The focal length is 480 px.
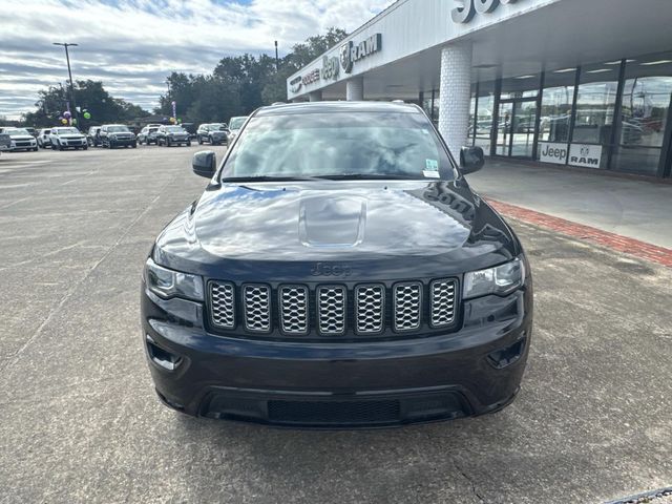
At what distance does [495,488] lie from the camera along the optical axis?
2.21 meters

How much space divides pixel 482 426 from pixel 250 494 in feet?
4.23

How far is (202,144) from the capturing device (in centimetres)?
4375

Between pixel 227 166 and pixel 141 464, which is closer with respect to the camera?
pixel 141 464

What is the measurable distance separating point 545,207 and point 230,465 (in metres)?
8.47

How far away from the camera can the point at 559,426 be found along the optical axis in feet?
8.72

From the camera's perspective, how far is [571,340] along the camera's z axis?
12.2ft

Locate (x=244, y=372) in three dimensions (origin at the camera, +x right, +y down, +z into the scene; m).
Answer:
(-0.39, 0.51, 2.04)

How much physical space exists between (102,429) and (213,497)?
0.88m

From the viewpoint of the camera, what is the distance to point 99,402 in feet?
9.56

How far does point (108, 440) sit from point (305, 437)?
1.04 metres

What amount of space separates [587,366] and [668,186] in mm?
11011

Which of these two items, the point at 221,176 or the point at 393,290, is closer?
the point at 393,290

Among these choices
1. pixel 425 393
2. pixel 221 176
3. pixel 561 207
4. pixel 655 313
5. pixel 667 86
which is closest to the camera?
pixel 425 393

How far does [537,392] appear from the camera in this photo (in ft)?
9.82

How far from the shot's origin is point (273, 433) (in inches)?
103

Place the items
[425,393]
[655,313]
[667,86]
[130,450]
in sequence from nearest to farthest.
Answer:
[425,393]
[130,450]
[655,313]
[667,86]

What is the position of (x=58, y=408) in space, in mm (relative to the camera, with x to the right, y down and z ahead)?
(-1639, 926, 2852)

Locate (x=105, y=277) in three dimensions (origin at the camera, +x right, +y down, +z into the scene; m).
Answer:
(-2.52, 0.28, 5.29)

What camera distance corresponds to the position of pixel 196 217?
2670 millimetres

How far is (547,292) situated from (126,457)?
155 inches

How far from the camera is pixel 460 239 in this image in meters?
2.30

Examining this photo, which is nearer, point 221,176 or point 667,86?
point 221,176
